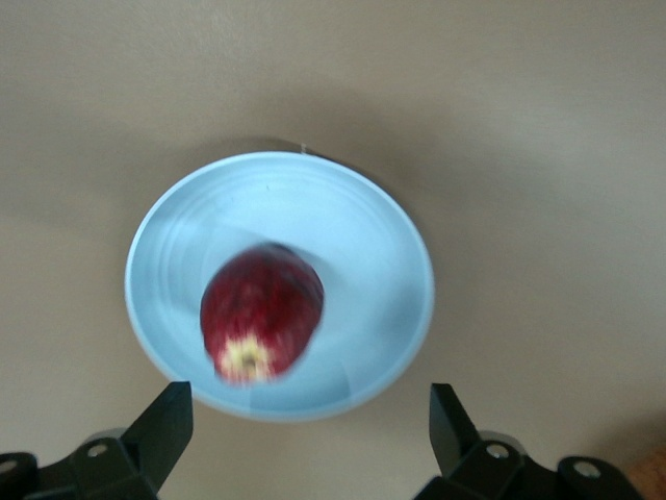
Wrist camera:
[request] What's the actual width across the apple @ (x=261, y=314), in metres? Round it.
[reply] Close to 0.07 metres.
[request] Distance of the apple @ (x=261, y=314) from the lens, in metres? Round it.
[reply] Roughly 0.22 metres from the viewpoint.
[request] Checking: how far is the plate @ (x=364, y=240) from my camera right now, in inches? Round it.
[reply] That's 11 inches.
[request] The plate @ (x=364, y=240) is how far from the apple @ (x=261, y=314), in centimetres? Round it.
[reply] It comes to 9 centimetres.
